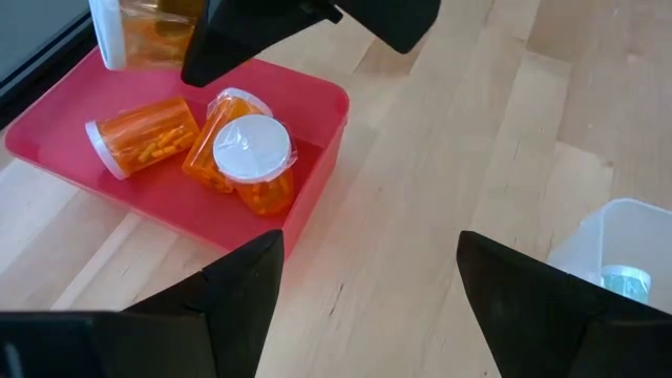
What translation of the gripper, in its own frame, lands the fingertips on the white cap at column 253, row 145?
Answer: 6.1 cm to the left, 1.3 cm up and 10.1 cm forward
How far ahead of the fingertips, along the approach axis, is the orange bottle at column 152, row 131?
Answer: 14.7 cm
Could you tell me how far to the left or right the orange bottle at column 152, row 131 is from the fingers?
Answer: 14.5 cm to the left
